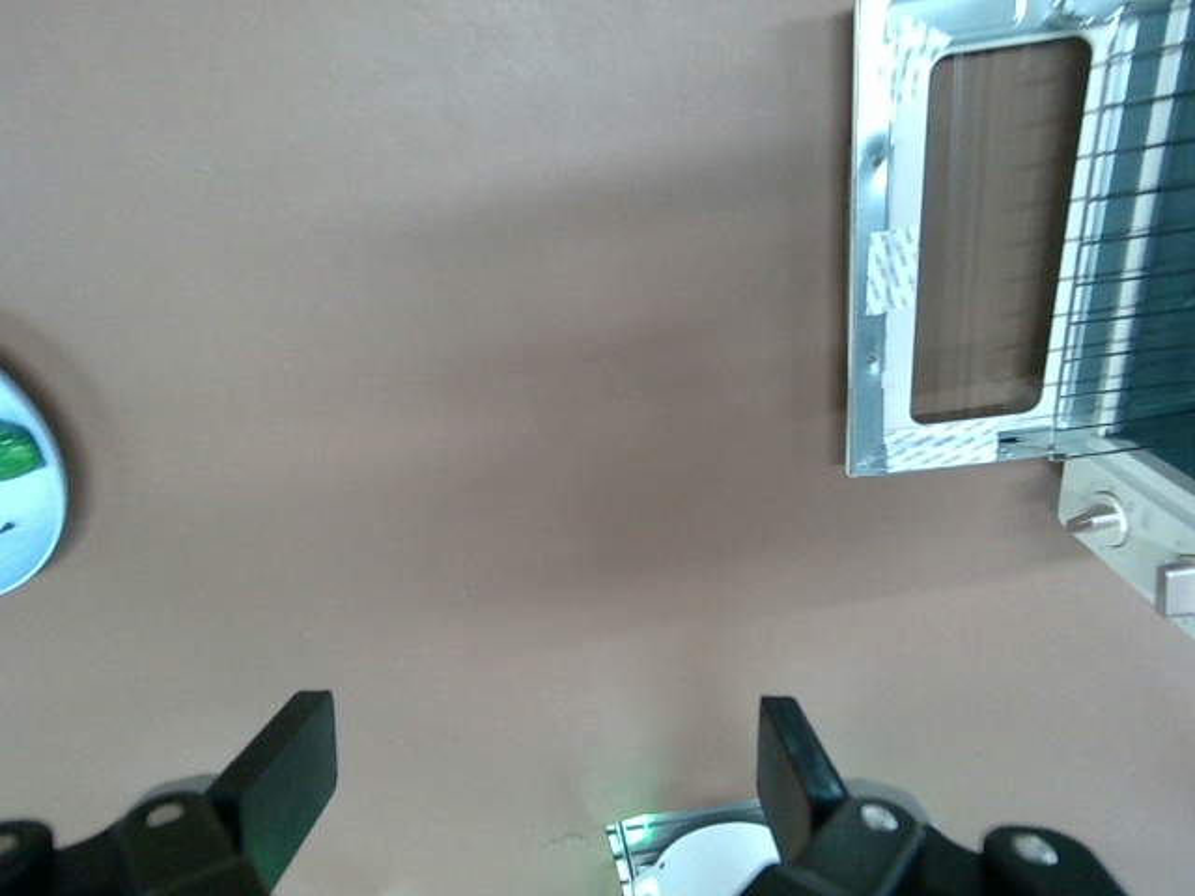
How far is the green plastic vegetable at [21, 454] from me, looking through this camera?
Around 46.9 cm
